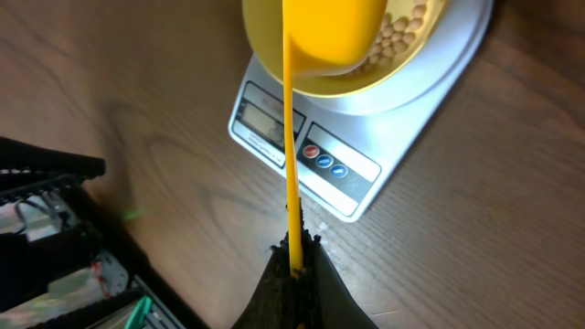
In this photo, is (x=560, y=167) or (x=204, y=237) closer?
(x=560, y=167)

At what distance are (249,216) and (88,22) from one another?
1.140 ft

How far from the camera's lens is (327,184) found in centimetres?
24.9

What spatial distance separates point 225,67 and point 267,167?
11.1 cm

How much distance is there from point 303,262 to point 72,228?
487 mm

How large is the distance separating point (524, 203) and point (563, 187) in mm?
23

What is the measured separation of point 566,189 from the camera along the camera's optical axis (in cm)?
18.9

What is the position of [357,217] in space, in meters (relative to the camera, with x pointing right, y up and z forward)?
(0.056, -0.045, 0.244)

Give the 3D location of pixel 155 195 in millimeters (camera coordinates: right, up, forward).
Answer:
(-175, -42, 387)

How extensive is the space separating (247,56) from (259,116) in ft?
0.215

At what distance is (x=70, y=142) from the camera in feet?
1.541

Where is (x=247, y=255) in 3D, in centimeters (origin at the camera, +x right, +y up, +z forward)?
(-4.7, -10.2, 32.7)

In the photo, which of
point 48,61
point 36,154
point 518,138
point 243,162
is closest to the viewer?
point 36,154

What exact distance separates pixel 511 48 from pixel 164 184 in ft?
1.213

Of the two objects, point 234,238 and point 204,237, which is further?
point 204,237

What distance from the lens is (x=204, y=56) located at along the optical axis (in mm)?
311

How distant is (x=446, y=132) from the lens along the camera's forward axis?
21.6cm

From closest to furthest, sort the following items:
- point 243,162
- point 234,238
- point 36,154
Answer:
point 36,154 < point 243,162 < point 234,238

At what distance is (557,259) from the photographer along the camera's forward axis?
0.646 ft

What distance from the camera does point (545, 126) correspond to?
18.9cm

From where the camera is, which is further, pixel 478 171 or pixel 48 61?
pixel 48 61

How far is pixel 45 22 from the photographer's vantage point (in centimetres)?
44.8

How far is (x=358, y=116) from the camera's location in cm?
22.1
